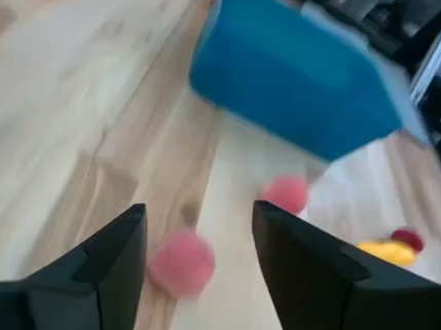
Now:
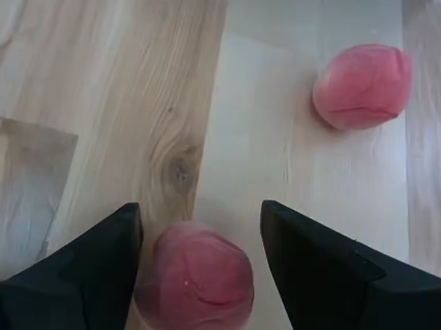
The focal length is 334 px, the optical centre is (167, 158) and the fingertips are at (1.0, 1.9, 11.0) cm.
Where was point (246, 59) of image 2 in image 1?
[226, 170]
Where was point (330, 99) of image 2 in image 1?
[270, 196]
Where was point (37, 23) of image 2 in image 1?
[127, 121]
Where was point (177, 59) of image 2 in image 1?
[192, 160]
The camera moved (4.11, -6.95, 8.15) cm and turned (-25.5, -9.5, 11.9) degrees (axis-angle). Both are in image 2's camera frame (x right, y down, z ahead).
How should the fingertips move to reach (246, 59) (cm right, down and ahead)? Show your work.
In image 1: (226, 170)
Lens distortion: small
Without the rotation = (226, 170) rotated by (25.5, 9.5, -11.9) degrees = (279, -11)
Shift in y = -11 - 59 = -70 px
Pixels from centre = -11 - 158 = -169 px
Depth = (focal length · move down - pixels from centre · move ahead) / shift = (334 · (-6.95) - (-169) · 8.15) / (-70) = (-2321.3 - (-1377.35)) / (-70) = -943.95 / (-70) = 13.5 cm
Right of the camera = (x - centre x) · depth / focal length = (246 - 167) · 13.5 / 334 = 3.2 cm
Down from the camera = (y - centre y) · depth / focal length = (59 - 158) · 13.5 / 334 = -4.0 cm
From the fingertips = (right, down, depth) - fingertips = (3.2, -4.0, 13.5) - (1.0, 1.9, 11.0) = (2.2, -5.9, 2.5) cm
Between the fingers? no
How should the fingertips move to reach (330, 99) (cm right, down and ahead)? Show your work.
In image 1: (270, 196)
Lens distortion: small
Without the rotation = (270, 196) rotated by (25.5, 9.5, -11.9) degrees = (334, 8)
Shift in y = 8 - 99 = -91 px
Pixels from centre = 8 - 158 = -150 px
Depth = (focal length · move down - pixels from centre · move ahead) / shift = (334 · (-6.95) - (-150) · 8.15) / (-91) = (-2321.3 - (-1222.5)) / (-91) = -1098.8 / (-91) = 12.1 cm
Right of the camera = (x - centre x) · depth / focal length = (330 - 167) · 12.1 / 334 = 5.9 cm
Down from the camera = (y - centre y) · depth / focal length = (99 - 158) · 12.1 / 334 = -2.1 cm
From the fingertips = (right, down, depth) - fingertips = (5.9, -2.1, 12.1) - (1.0, 1.9, 11.0) = (4.9, -4.0, 1.1) cm
Between the fingers? no
